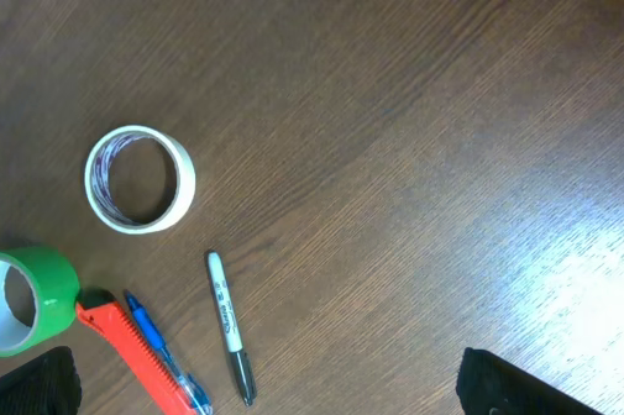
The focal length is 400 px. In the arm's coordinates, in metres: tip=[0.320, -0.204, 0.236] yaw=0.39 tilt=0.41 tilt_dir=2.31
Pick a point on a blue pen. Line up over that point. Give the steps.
Blue pen: at (167, 358)
Where the gripper would land: (316, 250)
Error right in the image: about -0.131 m
Error up in the image: about -0.100 m
Image right, in the arm's axes = (cos(yaw), sin(yaw)) = (cos(0.39), sin(0.39)) = (0.925, 0.380)
Image up, in the arm's axes = (-sin(yaw), cos(yaw)) = (-0.380, 0.925)
Move = error right * image right + error up * image up = -0.131 * (0.925, 0.380) + (-0.100) * (-0.380, 0.925) = (-0.083, -0.142) m
Goal = tip + move = (0.320, -0.204) + (-0.083, -0.142) = (0.237, -0.346) m
Length of the move = sqrt((-0.083)^2 + (-0.142)^2) = 0.164 m
Lined up to begin with (within 0.02 m)? 0.164 >= 0.02, so no
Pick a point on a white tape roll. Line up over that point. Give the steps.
White tape roll: at (139, 177)
Where the gripper would land: (316, 250)
Error right in the image: about -0.159 m
Error up in the image: about 0.062 m
Image right, in the arm's axes = (cos(yaw), sin(yaw)) = (cos(0.39), sin(0.39)) = (0.925, 0.380)
Image up, in the arm's axes = (-sin(yaw), cos(yaw)) = (-0.380, 0.925)
Move = error right * image right + error up * image up = -0.159 * (0.925, 0.380) + 0.062 * (-0.380, 0.925) = (-0.171, -0.003) m
Goal = tip + move = (0.320, -0.204) + (-0.171, -0.003) = (0.149, -0.207) m
Length of the move = sqrt((-0.171)^2 + (-0.003)^2) = 0.171 m
Lined up to begin with (within 0.02 m)? 0.171 >= 0.02, so no
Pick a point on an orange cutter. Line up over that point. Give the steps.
Orange cutter: at (134, 362)
Where the gripper would land: (316, 250)
Error right in the image: about -0.161 m
Error up in the image: about -0.104 m
Image right, in the arm's axes = (cos(yaw), sin(yaw)) = (cos(0.39), sin(0.39)) = (0.925, 0.380)
Image up, in the arm's axes = (-sin(yaw), cos(yaw)) = (-0.380, 0.925)
Move = error right * image right + error up * image up = -0.161 * (0.925, 0.380) + (-0.104) * (-0.380, 0.925) = (-0.109, -0.157) m
Goal = tip + move = (0.320, -0.204) + (-0.109, -0.157) = (0.211, -0.361) m
Length of the move = sqrt((-0.109)^2 + (-0.157)^2) = 0.191 m
Lined up to begin with (within 0.02 m)? 0.191 >= 0.02, so no
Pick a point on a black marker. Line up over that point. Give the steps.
Black marker: at (229, 324)
Where the gripper would land: (316, 250)
Error right in the image: about -0.073 m
Error up in the image: about -0.064 m
Image right, in the arm's axes = (cos(yaw), sin(yaw)) = (cos(0.39), sin(0.39)) = (0.925, 0.380)
Image up, in the arm's axes = (-sin(yaw), cos(yaw)) = (-0.380, 0.925)
Move = error right * image right + error up * image up = -0.073 * (0.925, 0.380) + (-0.064) * (-0.380, 0.925) = (-0.043, -0.087) m
Goal = tip + move = (0.320, -0.204) + (-0.043, -0.087) = (0.277, -0.291) m
Length of the move = sqrt((-0.043)^2 + (-0.087)^2) = 0.097 m
Lined up to begin with (within 0.02 m)? 0.097 >= 0.02, so no
